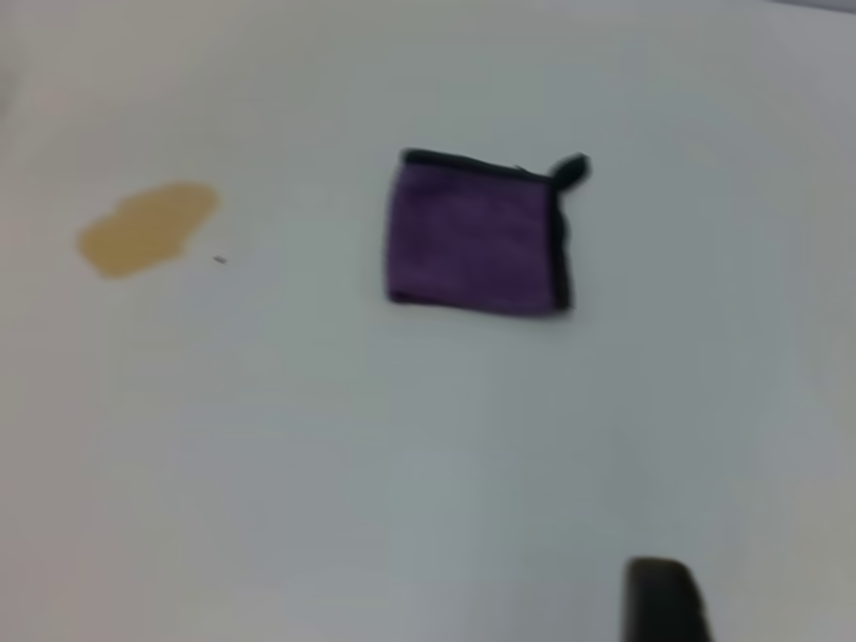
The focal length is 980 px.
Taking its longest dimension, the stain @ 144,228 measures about 8.7 centimeters.
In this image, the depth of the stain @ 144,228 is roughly 60.4 centimeters.
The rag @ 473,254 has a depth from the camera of 59.8 centimeters.
